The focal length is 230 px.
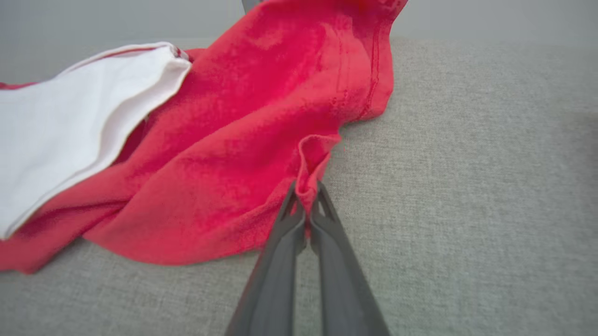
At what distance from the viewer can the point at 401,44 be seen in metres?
0.209

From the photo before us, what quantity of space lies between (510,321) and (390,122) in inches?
4.56

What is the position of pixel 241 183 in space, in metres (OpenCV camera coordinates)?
(-0.029, 0.008, 0.116)

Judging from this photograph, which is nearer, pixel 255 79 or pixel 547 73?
pixel 255 79

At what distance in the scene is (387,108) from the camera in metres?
0.160

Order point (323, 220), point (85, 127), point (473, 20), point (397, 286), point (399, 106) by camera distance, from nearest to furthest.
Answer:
point (323, 220), point (397, 286), point (85, 127), point (399, 106), point (473, 20)

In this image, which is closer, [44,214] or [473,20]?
[44,214]

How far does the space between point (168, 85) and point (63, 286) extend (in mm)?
118

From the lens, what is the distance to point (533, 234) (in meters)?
0.109

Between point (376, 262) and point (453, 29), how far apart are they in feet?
1.808

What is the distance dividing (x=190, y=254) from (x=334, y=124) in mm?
99

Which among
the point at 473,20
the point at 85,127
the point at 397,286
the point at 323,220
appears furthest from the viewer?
the point at 473,20

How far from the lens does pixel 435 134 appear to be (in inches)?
5.70

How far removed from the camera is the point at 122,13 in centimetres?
51.1

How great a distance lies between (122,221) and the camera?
0.353 feet

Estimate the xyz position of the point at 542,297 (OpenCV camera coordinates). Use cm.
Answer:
(10.7, 5.7, 9.5)

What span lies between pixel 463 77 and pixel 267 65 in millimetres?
149

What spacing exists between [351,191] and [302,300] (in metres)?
0.058

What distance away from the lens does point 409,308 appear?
9.7 cm

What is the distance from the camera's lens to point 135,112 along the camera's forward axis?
12.1 centimetres

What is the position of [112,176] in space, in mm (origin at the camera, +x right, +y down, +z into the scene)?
(-94, 5, 114)

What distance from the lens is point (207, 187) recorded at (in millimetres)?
110

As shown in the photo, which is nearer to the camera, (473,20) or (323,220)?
(323,220)
